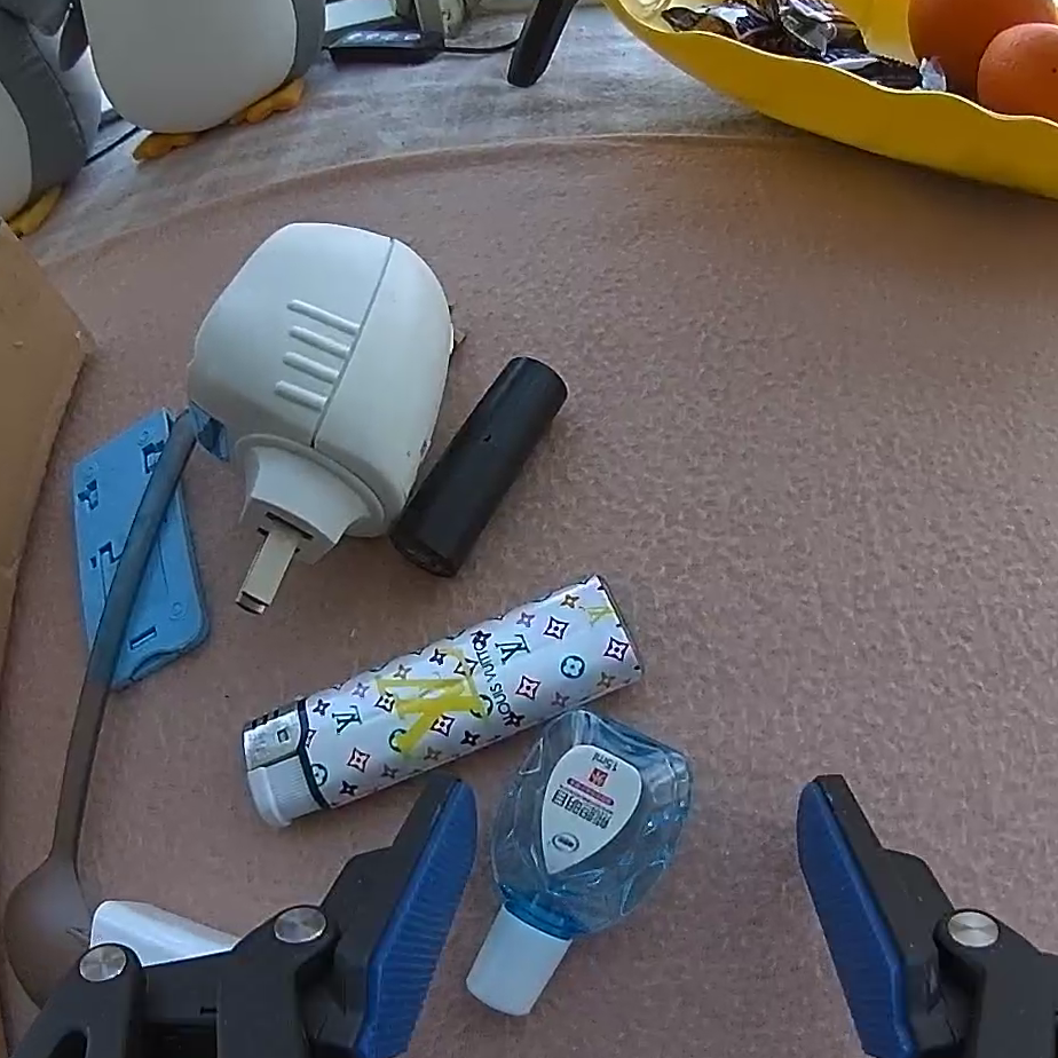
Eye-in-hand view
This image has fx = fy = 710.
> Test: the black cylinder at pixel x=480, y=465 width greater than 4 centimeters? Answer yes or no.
no
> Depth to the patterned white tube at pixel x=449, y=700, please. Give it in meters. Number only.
0.128
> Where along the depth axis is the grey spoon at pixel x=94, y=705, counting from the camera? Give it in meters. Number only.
0.133
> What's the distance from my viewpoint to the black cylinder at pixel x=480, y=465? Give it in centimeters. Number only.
14.5
